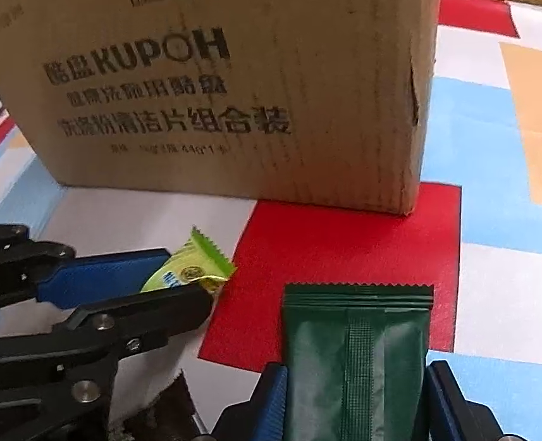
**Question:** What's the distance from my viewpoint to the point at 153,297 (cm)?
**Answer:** Around 12.1 centimetres.

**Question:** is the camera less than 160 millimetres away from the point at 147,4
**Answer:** Yes

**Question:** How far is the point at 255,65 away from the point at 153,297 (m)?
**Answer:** It comes to 0.082 metres.

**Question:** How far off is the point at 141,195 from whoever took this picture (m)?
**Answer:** It's about 0.218 metres away.

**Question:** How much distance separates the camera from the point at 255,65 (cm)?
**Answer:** Roughly 12.4 centimetres from the viewpoint.

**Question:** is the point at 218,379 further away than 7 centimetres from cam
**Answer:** Yes

